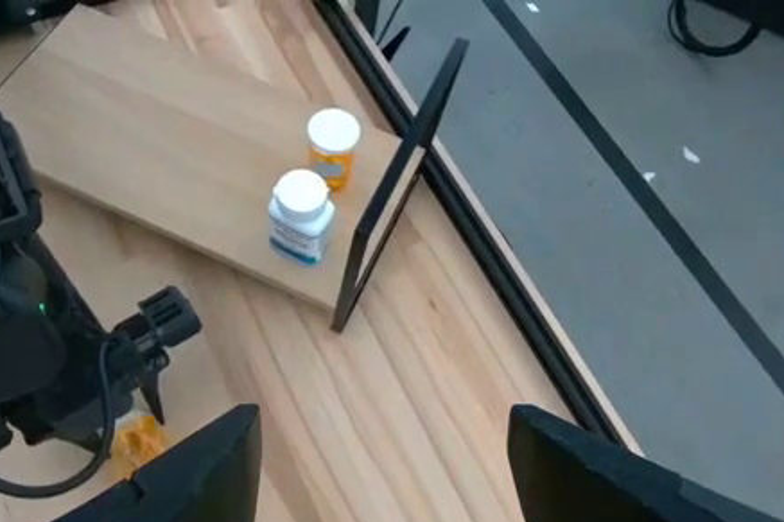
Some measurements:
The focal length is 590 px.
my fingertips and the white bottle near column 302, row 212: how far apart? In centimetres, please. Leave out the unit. 35.4
